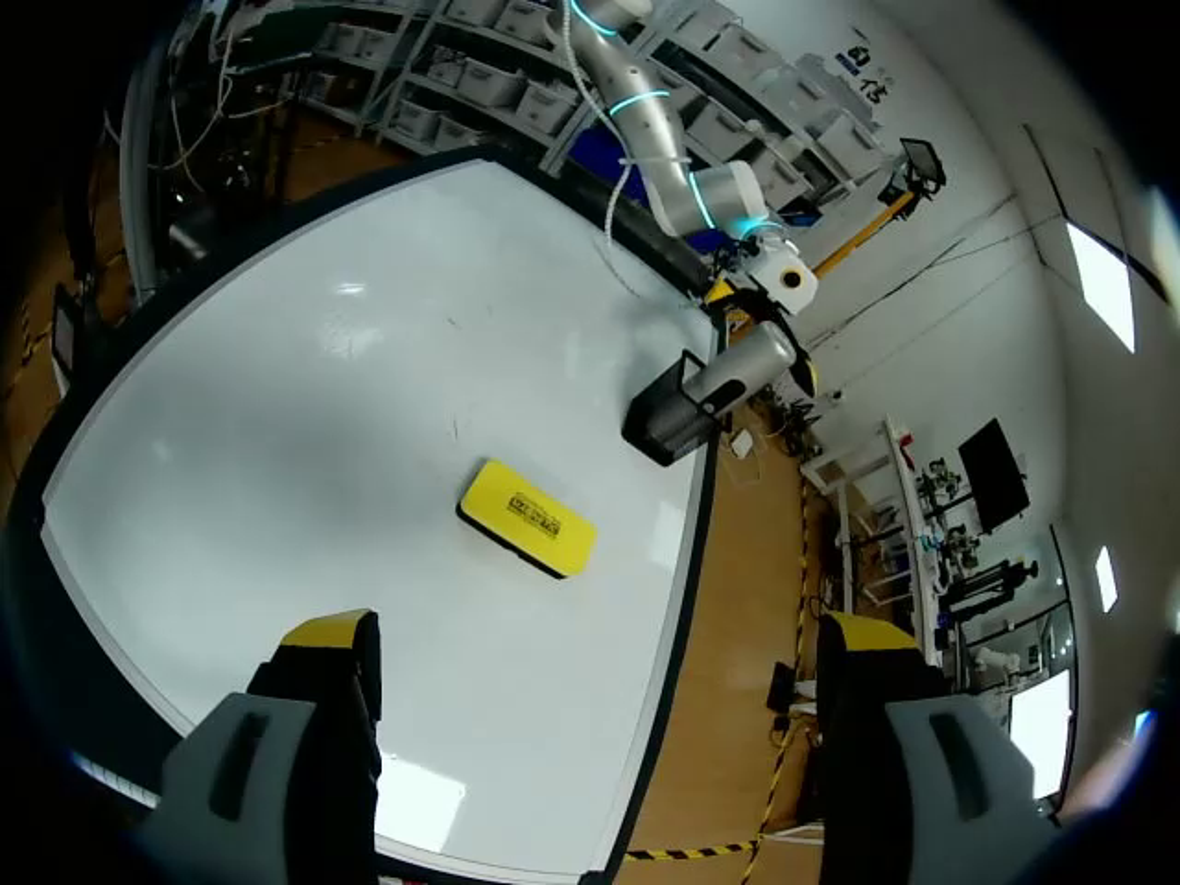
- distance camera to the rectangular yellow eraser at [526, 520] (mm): 291
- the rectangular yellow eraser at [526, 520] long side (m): 0.106
